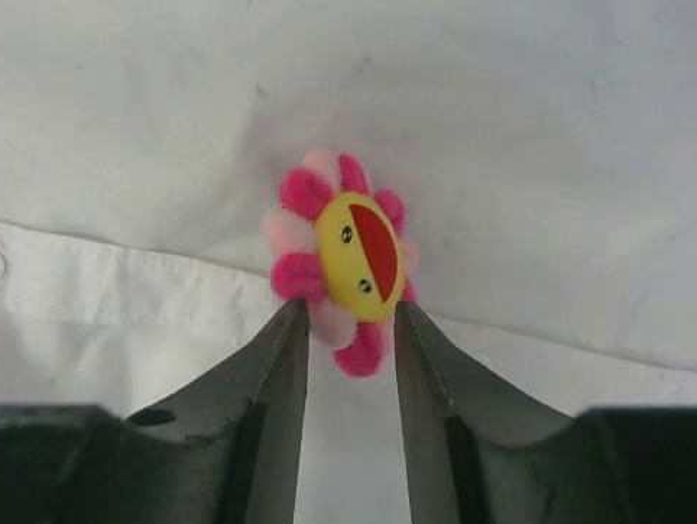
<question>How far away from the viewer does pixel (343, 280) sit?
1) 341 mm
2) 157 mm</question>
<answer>2)</answer>
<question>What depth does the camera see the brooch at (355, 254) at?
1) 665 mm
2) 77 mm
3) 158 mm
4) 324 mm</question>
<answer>3)</answer>
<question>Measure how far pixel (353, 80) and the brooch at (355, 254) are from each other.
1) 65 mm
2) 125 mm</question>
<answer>1)</answer>
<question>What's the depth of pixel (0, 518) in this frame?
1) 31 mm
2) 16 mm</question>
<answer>1)</answer>
